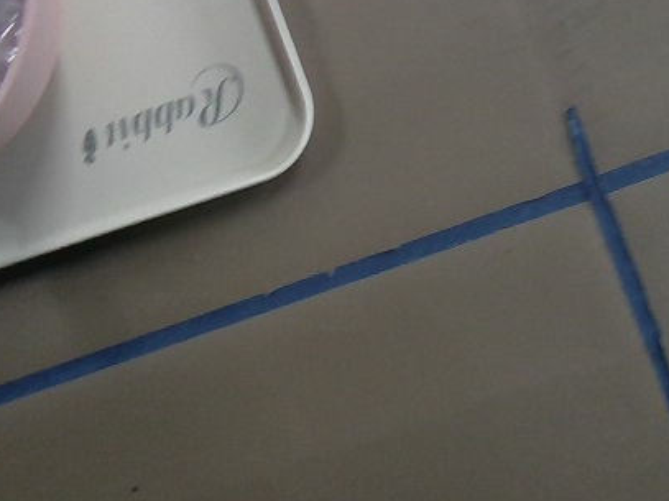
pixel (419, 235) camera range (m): 0.373
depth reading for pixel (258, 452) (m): 0.384
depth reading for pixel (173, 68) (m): 0.372
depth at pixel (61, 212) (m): 0.378
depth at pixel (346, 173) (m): 0.374
